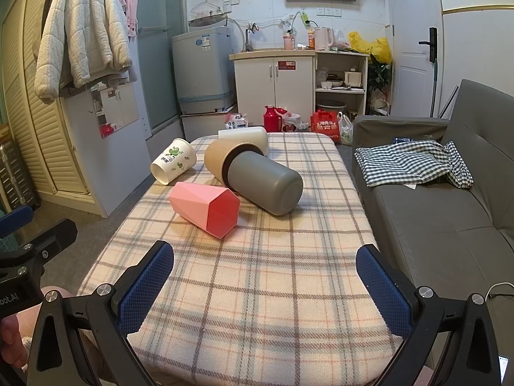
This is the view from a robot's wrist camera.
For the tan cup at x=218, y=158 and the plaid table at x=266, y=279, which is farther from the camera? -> The tan cup.
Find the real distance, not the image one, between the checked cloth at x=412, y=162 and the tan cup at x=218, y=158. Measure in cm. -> ~79.7 cm.
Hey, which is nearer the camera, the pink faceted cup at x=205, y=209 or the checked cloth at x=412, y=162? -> The pink faceted cup.
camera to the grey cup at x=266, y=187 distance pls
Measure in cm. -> ~28.5 cm.
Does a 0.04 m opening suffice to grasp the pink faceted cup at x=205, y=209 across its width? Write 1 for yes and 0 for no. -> 0
